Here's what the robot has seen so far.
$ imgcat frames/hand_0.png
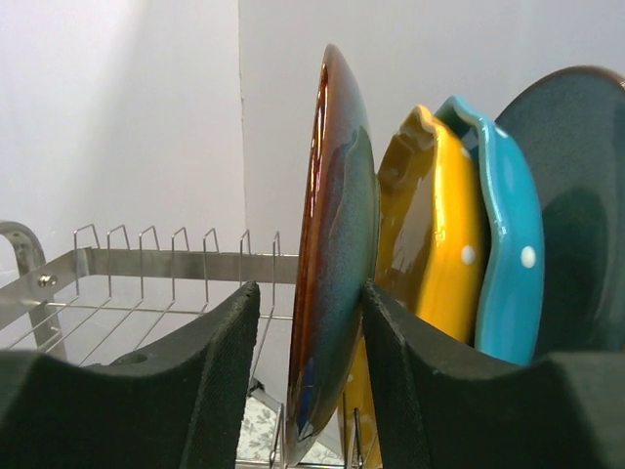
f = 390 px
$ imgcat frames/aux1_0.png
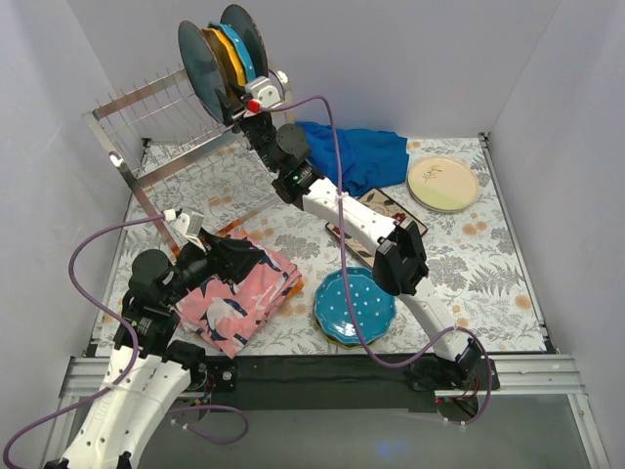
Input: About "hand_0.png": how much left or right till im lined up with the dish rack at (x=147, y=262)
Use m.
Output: 0.153 m to the left
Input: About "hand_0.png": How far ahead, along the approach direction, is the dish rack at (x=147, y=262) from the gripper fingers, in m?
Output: 0.130 m
